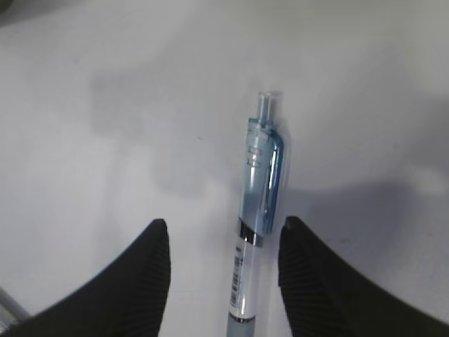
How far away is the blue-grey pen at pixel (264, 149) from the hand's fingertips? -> Distance from the claw tips to the blue-grey pen is estimated at 39 millimeters.
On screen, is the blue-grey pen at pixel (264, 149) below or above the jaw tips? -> In the photo, the blue-grey pen at pixel (264, 149) is above the jaw tips.
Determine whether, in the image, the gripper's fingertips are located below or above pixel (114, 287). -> The gripper's fingertips appear above pixel (114, 287) in the image.
